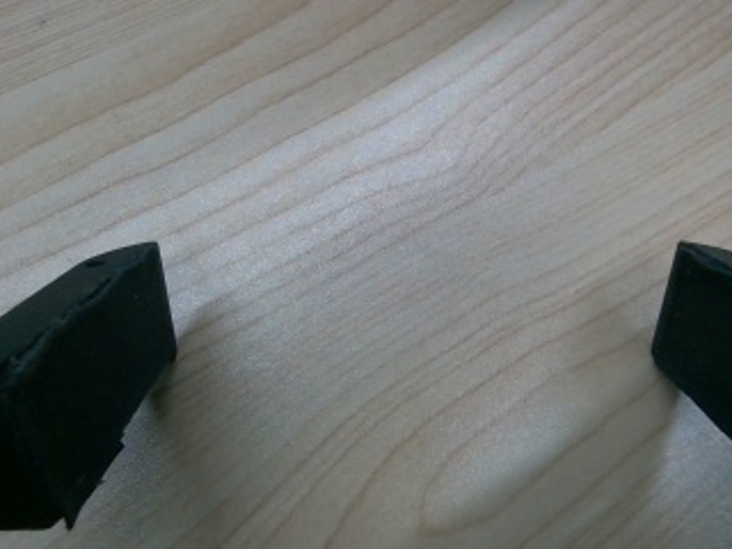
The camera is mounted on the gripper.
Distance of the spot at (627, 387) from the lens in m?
About 0.095 metres

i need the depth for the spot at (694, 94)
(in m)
About 0.120 metres

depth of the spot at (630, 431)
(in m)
About 0.092 metres

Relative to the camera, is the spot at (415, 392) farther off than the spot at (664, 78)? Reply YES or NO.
NO

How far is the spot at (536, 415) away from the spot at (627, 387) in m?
About 0.019 metres

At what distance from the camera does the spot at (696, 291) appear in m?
About 0.076 metres

